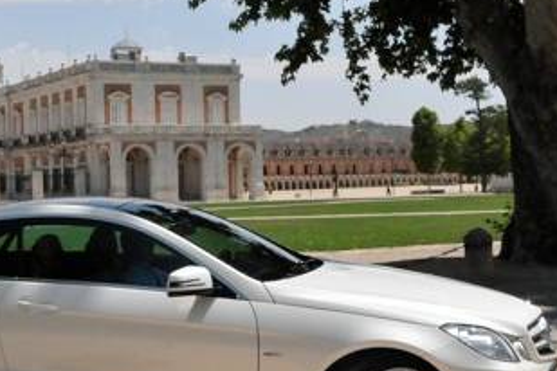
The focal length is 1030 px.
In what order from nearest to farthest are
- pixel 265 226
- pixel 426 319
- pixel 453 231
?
pixel 426 319
pixel 453 231
pixel 265 226

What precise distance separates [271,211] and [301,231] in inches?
734

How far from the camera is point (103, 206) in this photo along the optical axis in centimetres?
568

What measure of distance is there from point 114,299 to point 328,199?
204ft

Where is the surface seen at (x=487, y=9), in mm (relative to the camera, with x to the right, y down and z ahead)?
(3081, -2598, 15756)

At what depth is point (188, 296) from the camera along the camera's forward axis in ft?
16.8

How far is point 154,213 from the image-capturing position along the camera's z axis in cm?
578

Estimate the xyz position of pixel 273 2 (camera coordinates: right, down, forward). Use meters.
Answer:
(-0.10, -2.87, 16.37)

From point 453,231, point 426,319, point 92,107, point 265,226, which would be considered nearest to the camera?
point 426,319

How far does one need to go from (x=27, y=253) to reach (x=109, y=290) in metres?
0.59

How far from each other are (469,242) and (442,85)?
5.37m

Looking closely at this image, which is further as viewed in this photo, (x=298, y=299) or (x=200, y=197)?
(x=200, y=197)

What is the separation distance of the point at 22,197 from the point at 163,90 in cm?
1349

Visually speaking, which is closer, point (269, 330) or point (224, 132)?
point (269, 330)

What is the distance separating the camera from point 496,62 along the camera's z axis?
615 inches

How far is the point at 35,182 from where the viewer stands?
6889 cm

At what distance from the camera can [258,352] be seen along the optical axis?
5.00 metres

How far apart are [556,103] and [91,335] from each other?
1111 centimetres

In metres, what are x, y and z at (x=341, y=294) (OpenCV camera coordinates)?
(0.31, 0.54, 5.15)

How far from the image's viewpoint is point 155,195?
76.8m

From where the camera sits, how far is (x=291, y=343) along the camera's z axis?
4979 mm

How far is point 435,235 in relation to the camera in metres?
23.4

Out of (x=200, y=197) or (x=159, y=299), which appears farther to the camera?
(x=200, y=197)
